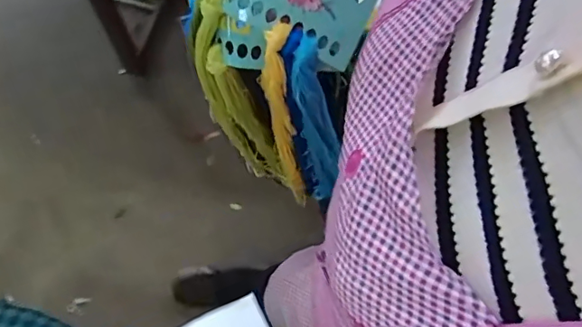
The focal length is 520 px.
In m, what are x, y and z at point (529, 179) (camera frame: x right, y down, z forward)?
(0.097, 0.006, 0.210)

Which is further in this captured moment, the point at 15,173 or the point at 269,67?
the point at 15,173

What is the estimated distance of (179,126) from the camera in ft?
4.660

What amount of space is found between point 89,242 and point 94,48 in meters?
0.659

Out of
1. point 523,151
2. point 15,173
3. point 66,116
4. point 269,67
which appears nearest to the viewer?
point 523,151

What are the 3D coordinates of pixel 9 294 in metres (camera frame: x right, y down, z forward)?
(-0.697, 0.325, 1.277)

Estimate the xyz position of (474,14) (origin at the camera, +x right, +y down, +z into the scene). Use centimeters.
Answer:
(9.6, -7.8, 26.9)

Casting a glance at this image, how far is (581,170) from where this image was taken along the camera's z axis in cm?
19.0

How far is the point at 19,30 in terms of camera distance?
148.9cm

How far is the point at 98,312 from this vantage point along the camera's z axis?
131.4 centimetres

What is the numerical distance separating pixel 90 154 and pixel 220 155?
1.117 ft

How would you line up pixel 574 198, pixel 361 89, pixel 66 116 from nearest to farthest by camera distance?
1. pixel 574 198
2. pixel 361 89
3. pixel 66 116

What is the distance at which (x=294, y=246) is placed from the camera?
1.415 m

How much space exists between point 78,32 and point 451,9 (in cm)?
155.2

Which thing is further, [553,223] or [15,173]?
[15,173]

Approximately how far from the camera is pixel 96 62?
61.26 inches

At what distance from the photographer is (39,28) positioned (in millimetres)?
1514

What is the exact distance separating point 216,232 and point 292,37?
1016 millimetres

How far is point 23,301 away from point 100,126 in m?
0.479

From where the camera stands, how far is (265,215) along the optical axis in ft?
4.702

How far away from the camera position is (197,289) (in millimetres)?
1201

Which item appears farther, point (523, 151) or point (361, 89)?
point (361, 89)
